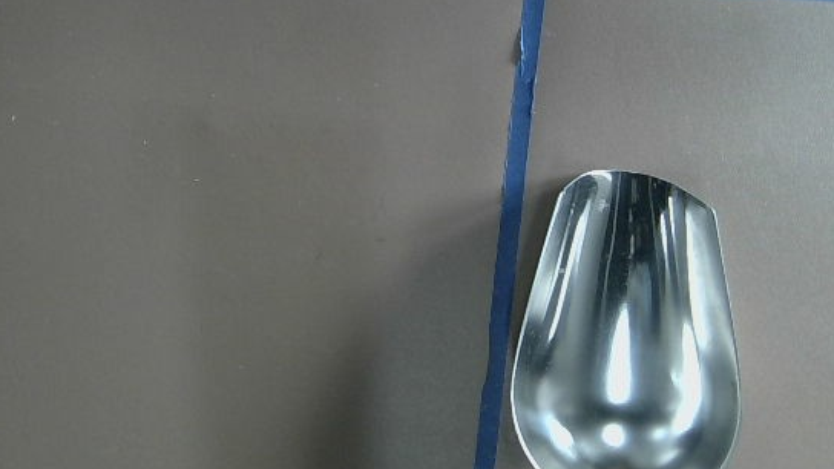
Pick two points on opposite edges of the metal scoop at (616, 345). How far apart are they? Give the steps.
Actual size ≈ 9.7 cm
Edge pixels: (517, 345), (735, 345)
Size in pixels = 735 - 517 = 218 px
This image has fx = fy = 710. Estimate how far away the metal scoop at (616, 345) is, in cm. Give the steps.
Distance from the camera = focal length * actual size / size in pixels = 710 * 9.7 / 218 = 31.6 cm
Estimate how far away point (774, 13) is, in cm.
33.1
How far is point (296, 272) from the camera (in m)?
0.358
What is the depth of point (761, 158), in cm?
33.5
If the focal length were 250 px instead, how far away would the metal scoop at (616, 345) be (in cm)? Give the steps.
Distance from the camera = focal length * actual size / size in pixels = 250 * 9.7 / 218 = 11.1 cm
